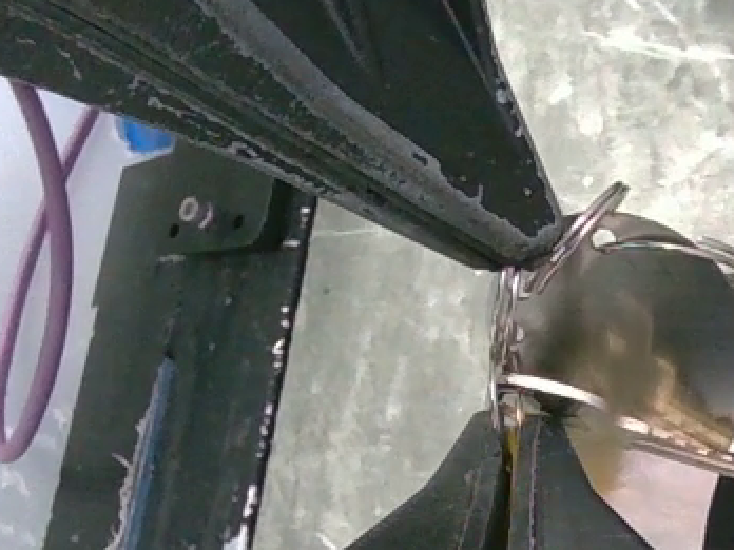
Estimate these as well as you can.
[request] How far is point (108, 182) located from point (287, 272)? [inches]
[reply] 5.6 in or so.
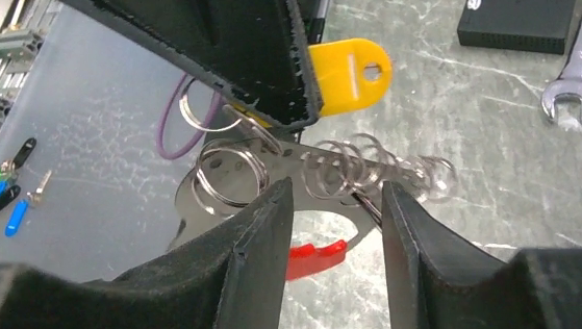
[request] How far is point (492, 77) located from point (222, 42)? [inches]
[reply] 14.2 in or so.
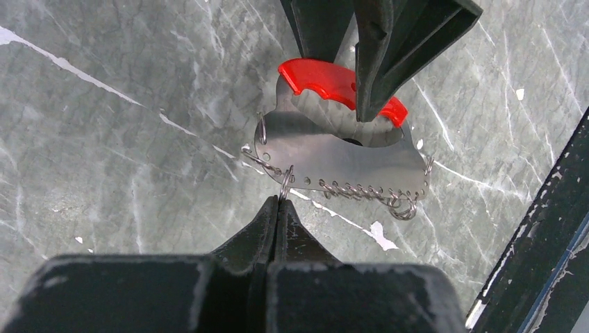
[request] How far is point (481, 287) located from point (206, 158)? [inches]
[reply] 10.8 in or so.
